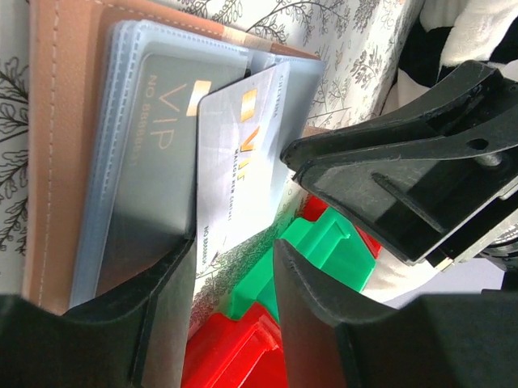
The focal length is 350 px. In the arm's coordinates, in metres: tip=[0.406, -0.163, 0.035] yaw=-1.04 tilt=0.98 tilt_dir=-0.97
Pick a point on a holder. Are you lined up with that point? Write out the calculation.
Holder: pixel (52, 162)
Going straight down, the gripper lands at: (215, 230)
Offset right in the picture ≈ -0.046 m
Offset up in the picture ≈ 0.069 m
Picture right, in the arm's axes = (cos(yaw), sin(yaw)) = (cos(-1.04), sin(-1.04)) = (0.506, -0.862)
Picture up, in the arm's axes = (-sin(yaw), cos(yaw)) = (0.862, 0.506)
Move = offset right × picture right + offset up × picture up = -0.046 × (0.506, -0.862) + 0.069 × (0.862, 0.506) = (0.036, 0.075) m
New position = tip + move = (0.406, -0.163) + (0.036, 0.075) = (0.442, -0.088) m
Length of the move = √(0.036² + 0.075²) = 0.083 m
Lined up (within 0.02 m)? 0.083 ≥ 0.02, so no
